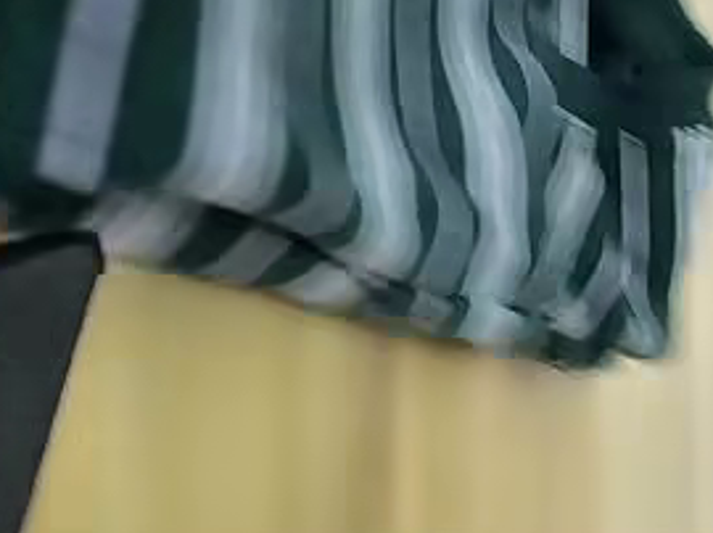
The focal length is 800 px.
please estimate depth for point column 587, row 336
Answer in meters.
roughly 0.253 meters
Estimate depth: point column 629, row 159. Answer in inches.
roughly 10.5 inches
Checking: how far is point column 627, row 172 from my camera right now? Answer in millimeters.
roughly 266 millimeters
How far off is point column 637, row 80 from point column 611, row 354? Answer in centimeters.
roughly 9.3 centimeters
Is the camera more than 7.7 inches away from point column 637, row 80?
yes
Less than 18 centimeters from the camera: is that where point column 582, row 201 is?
no
